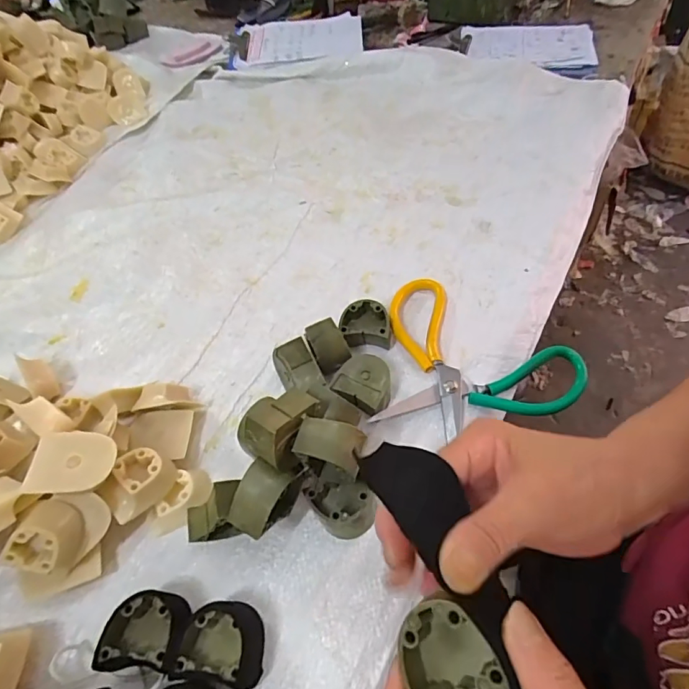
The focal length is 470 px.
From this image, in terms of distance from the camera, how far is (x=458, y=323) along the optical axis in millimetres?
429

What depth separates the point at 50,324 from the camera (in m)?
0.47

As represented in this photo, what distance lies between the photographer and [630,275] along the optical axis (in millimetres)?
1296

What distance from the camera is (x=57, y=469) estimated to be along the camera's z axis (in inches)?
12.35

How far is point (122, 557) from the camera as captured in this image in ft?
1.15

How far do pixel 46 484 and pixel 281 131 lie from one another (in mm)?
525

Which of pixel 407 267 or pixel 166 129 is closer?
pixel 407 267

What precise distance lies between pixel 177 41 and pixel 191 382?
731mm

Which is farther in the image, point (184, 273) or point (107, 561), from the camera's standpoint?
point (184, 273)

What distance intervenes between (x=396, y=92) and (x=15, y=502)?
0.63 metres

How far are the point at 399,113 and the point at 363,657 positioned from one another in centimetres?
60.2

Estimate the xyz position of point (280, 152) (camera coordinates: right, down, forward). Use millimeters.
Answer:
(-85, -257, 618)

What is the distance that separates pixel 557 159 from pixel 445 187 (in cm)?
14.8

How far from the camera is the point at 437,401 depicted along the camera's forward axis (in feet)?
1.25

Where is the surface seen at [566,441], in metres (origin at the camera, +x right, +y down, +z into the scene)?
(0.117, 0.050, 0.241)

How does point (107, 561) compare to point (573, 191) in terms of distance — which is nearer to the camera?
point (107, 561)

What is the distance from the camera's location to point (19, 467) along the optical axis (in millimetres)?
342

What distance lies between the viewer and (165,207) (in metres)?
0.56

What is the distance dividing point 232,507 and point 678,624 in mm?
260

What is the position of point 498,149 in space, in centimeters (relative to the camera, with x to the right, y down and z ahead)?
(19.4, -24.5, 56.6)

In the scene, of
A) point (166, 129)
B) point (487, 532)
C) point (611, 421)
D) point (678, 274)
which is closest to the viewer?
point (487, 532)

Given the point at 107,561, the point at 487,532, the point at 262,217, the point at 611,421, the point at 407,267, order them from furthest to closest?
the point at 611,421 > the point at 262,217 > the point at 407,267 > the point at 107,561 > the point at 487,532

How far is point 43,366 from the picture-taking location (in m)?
0.41
